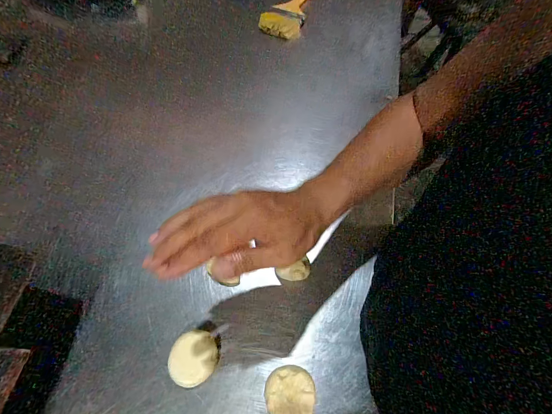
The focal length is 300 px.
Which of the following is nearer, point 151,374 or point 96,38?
point 151,374

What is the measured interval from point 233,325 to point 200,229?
0.261 metres

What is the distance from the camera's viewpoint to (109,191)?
0.974 m

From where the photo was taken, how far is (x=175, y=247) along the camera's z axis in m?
0.228

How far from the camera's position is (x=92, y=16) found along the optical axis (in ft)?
2.647

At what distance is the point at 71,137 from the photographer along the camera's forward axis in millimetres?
931

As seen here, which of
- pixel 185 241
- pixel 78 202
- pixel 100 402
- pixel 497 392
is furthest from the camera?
pixel 78 202

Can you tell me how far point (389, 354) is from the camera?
42.7cm

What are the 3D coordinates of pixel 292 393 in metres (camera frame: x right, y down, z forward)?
(0.021, 0.235, 0.386)

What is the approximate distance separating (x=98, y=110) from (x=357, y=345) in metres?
0.984

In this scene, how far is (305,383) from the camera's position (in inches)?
15.40

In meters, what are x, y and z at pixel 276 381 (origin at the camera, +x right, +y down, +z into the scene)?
(0.000, 0.223, 0.391)

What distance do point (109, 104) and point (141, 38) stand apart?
0.783 feet

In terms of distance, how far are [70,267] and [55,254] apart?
3.6 centimetres

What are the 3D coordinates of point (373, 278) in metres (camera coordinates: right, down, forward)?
(0.151, 0.110, 0.466)

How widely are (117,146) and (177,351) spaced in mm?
792

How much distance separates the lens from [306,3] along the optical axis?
2.425 feet

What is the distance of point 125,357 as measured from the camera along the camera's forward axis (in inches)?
17.30

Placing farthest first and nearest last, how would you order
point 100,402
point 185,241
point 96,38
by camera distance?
point 96,38 → point 100,402 → point 185,241

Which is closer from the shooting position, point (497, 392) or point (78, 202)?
point (497, 392)

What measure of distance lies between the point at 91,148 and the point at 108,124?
95 mm

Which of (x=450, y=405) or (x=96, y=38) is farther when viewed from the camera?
(x=96, y=38)

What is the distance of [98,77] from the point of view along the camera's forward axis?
0.928m
